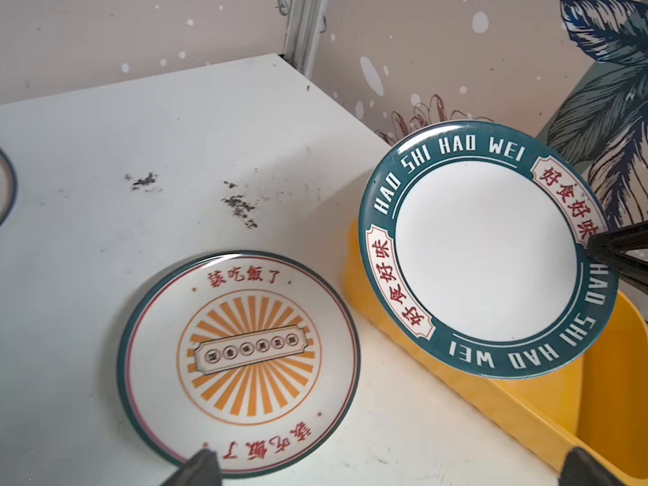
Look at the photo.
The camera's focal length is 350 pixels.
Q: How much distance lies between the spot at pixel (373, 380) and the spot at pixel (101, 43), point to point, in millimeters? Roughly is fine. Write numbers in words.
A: Four hundred sixty-one millimetres.
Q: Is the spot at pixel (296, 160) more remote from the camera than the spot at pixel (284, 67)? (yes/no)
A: No.
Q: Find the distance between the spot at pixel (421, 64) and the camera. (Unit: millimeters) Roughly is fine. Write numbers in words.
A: Five hundred fifty millimetres.
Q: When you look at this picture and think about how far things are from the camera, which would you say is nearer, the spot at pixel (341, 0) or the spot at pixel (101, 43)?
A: The spot at pixel (101, 43).
